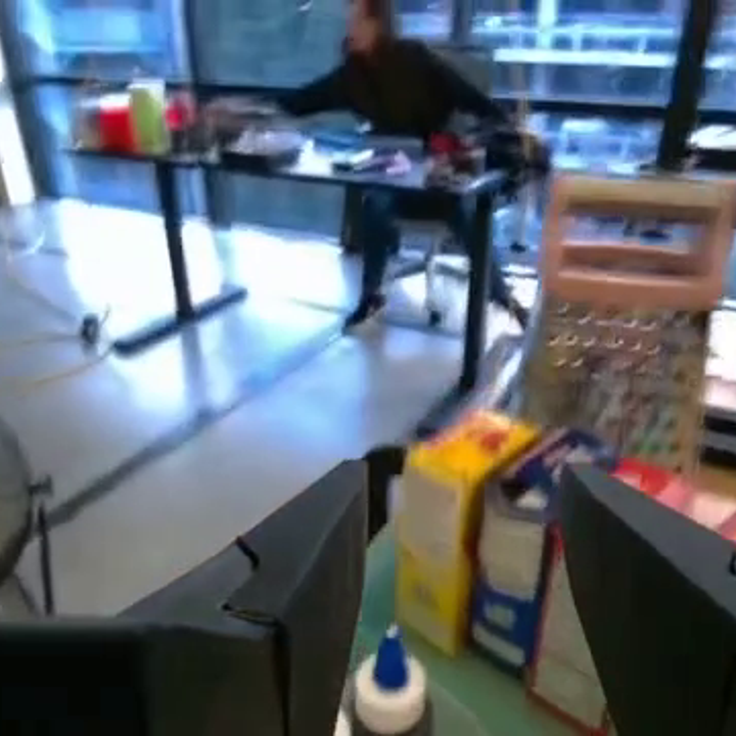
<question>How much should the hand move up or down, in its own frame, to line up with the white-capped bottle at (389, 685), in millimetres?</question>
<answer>142 mm down</answer>
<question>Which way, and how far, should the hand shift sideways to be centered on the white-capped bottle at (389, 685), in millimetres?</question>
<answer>15 mm left</answer>
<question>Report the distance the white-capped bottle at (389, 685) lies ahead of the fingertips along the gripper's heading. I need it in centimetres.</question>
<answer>10.0 cm</answer>
